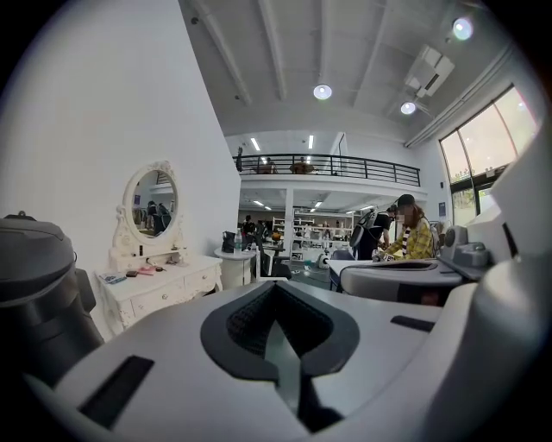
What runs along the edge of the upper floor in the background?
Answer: It is a black metal railing.
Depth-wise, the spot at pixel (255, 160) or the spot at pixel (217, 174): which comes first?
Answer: the spot at pixel (217, 174)
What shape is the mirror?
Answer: Oval.
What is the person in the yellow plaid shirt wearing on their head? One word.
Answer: Cap
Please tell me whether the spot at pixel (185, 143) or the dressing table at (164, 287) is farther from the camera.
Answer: the spot at pixel (185, 143)
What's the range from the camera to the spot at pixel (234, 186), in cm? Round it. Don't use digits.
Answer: two hundred twenty-four centimetres
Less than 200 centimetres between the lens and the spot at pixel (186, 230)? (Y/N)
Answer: Y
